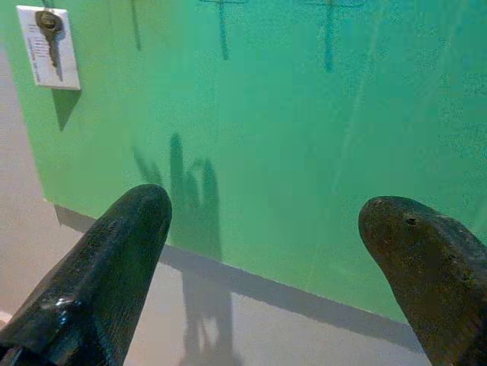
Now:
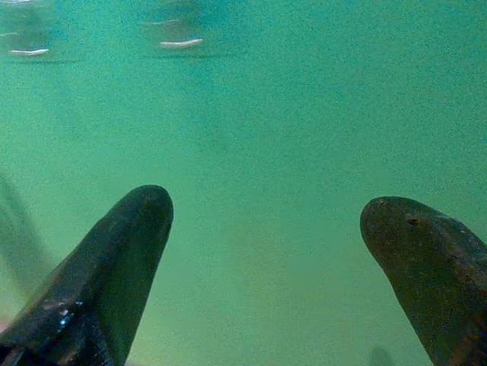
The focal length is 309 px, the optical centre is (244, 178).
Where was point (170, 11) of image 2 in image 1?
out of view
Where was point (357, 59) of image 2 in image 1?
[443, 16]
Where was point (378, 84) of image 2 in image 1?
[452, 32]
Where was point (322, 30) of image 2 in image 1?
out of view
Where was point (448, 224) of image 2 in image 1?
on the gripper
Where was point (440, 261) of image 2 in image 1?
on the gripper
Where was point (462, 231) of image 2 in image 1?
on the gripper
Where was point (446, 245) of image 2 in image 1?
on the gripper
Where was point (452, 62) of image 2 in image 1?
out of view
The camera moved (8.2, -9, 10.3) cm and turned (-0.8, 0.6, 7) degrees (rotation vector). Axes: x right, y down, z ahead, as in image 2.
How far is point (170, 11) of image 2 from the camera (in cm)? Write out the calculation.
Match in image 1: out of view, so can't triangulate
Depth by eye ≈ 13.0 cm
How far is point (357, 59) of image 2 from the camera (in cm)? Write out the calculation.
Match in image 1: (443, 16)
Lens distortion: small
Without the rotation = (443, 16) rotated by (0.8, -0.6, -7) degrees = (419, -11)
Disparity in y = -11 - 59 = -70 px
Pixels from centre = -11 - 178 = -189 px
Depth = (focal length × move down - pixels from centre × move ahead) / disparity = (309 × (-9) - (-189) × 10.3) / (-70) = (-2781 - (-1946.7)) / (-70) = -834.3 / (-70) = 11.9 cm
